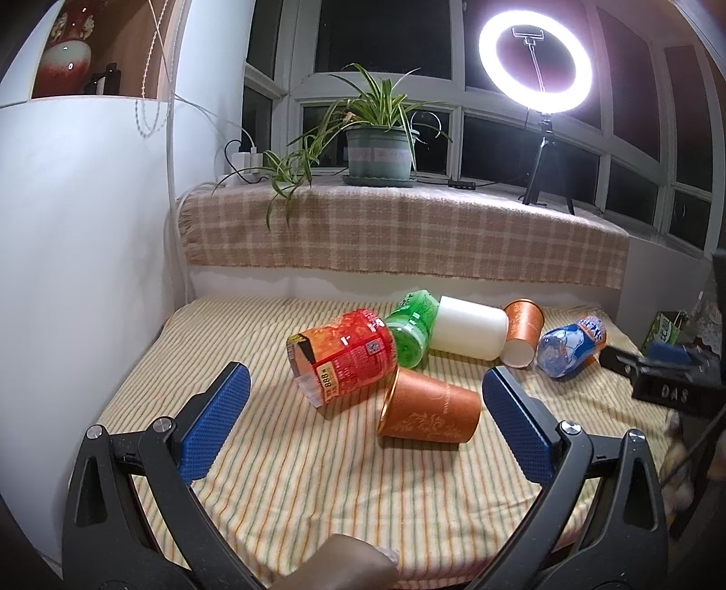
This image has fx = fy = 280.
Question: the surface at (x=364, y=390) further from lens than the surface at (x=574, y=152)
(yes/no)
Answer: No

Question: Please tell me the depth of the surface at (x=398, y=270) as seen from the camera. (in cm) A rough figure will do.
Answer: Roughly 46 cm

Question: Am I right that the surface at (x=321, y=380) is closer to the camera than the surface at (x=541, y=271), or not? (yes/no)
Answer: Yes

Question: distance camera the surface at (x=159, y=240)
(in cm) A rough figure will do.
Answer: Roughly 41 cm

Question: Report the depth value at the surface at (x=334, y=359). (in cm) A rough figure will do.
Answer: Roughly 25 cm

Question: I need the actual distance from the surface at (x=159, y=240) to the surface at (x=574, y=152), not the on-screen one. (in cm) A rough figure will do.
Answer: Roughly 169 cm

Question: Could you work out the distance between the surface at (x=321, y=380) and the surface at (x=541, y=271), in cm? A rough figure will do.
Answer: Roughly 44 cm

